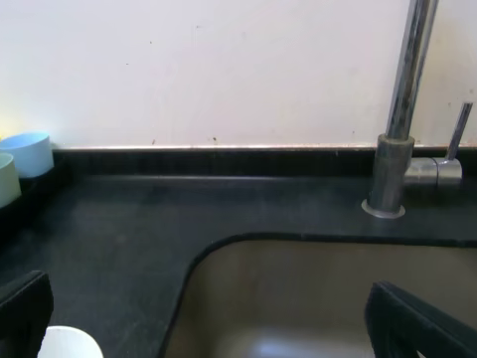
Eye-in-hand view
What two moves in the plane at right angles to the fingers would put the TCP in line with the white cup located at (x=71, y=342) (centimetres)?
The move is 7.9 centimetres to the left and 8.8 centimetres down.
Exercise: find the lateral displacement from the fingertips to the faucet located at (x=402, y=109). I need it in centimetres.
It's 19.3 centimetres to the right.
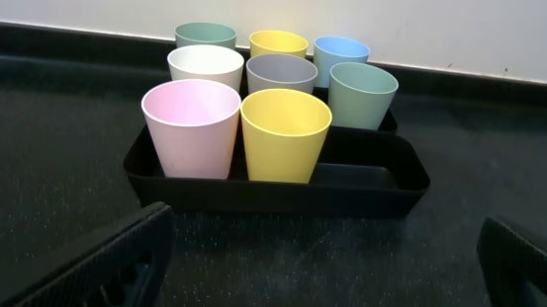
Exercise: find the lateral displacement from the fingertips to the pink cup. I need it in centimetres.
It's 9.3 centimetres to the left.
